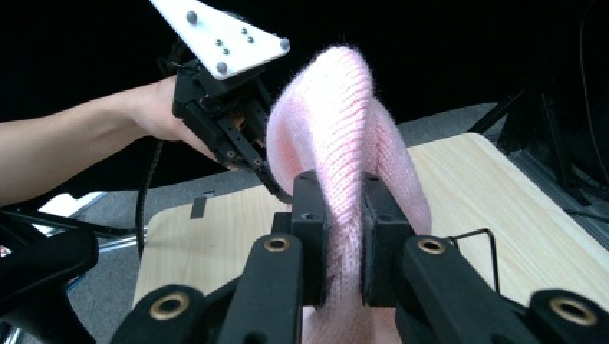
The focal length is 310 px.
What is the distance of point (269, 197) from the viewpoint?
52.0 centimetres

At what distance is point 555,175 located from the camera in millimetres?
1282

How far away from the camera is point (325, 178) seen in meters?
0.089

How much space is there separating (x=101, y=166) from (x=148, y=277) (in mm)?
998

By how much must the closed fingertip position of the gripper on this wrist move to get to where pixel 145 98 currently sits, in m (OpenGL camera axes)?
(-0.151, 0.073, -0.168)

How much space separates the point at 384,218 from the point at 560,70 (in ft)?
4.764

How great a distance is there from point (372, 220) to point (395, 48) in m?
1.196

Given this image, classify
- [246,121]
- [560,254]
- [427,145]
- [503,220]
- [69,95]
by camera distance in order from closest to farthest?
[246,121]
[560,254]
[503,220]
[427,145]
[69,95]

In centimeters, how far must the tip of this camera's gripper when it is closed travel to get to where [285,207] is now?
39.2

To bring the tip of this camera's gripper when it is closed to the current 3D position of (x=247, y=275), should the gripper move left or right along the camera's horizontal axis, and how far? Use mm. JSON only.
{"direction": "left", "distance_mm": 20}

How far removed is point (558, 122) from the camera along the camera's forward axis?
4.006ft

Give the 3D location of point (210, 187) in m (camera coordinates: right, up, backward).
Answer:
(-0.444, -0.072, -1.480)

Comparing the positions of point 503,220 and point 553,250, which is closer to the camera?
point 553,250

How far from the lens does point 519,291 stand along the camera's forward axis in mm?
359

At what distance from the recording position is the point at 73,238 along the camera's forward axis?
46.8 cm

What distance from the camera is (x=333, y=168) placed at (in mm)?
88

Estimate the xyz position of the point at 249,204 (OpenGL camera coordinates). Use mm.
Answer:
(-91, -54, -517)

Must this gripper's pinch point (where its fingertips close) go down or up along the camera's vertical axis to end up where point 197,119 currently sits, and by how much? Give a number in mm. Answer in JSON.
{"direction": "up", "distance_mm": 46}

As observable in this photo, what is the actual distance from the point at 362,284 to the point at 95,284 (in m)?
1.466

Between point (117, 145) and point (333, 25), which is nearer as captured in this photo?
point (117, 145)

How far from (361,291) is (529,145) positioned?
1.656 metres

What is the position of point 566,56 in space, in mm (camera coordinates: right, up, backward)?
(926, 408, -1094)

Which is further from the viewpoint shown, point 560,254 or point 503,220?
point 503,220

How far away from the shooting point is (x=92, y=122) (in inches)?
12.05

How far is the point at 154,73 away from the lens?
1002 millimetres

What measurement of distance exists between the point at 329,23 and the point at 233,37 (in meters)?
0.933

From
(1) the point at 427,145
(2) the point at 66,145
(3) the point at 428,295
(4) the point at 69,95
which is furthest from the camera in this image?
(4) the point at 69,95
